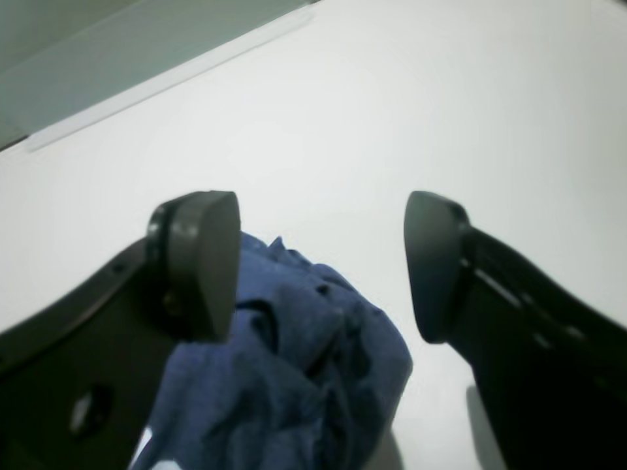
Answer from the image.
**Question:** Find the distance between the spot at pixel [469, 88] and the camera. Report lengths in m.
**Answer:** 0.347 metres

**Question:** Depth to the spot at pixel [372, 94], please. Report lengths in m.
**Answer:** 0.385 metres

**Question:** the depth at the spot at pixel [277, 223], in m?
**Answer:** 0.322 metres

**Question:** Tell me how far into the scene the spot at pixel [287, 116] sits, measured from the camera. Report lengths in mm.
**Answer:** 408 millimetres

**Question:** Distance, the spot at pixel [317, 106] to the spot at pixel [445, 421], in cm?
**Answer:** 32.9 centimetres

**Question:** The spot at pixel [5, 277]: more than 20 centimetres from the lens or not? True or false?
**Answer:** true

